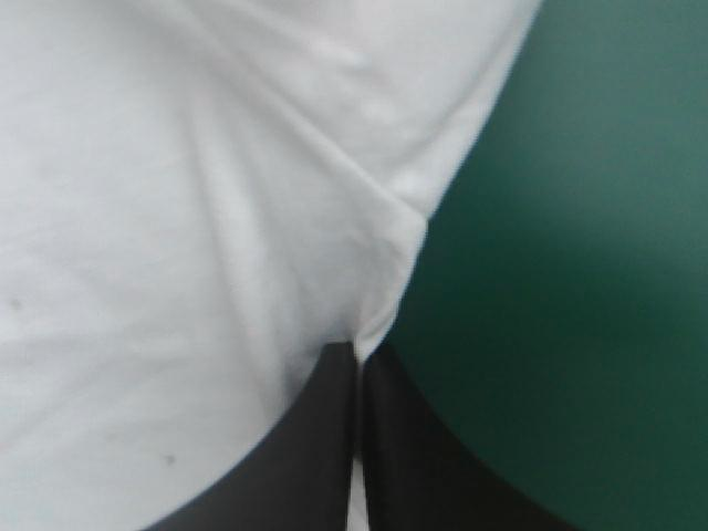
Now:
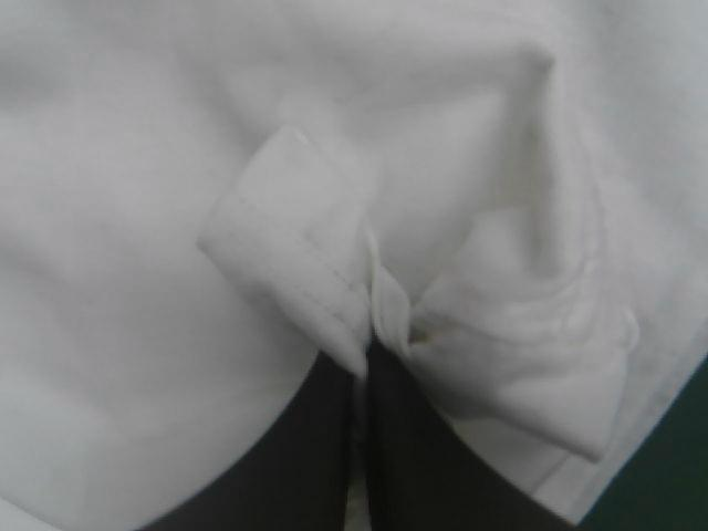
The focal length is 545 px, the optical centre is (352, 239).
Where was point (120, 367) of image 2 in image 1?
out of view
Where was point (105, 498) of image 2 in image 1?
out of view
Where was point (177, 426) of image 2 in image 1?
out of view
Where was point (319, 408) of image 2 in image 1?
on the gripper
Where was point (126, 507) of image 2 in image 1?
out of view
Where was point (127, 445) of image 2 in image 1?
out of view
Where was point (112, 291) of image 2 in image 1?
out of view
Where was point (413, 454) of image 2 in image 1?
on the gripper
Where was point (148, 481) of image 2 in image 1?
out of view
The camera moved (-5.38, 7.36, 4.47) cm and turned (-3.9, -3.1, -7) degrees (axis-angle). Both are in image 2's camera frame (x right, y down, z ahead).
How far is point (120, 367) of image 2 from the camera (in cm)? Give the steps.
In image 1: out of view, so can't triangulate
Depth by eye ~ 13.6 cm
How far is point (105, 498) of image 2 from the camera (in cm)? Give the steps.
In image 1: out of view, so can't triangulate
Depth by eye ~ 14.5 cm
